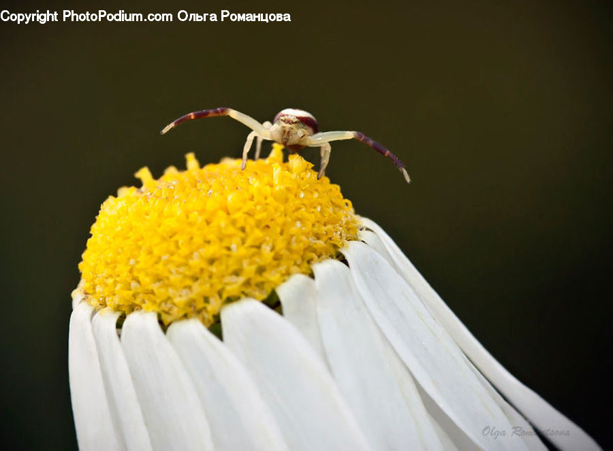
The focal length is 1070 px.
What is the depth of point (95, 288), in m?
0.048
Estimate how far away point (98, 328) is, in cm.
4.6
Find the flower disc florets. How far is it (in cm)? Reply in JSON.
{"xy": [212, 237], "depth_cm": 4.4}
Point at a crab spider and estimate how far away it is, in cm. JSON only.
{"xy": [290, 133], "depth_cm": 4.8}
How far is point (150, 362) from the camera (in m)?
0.044
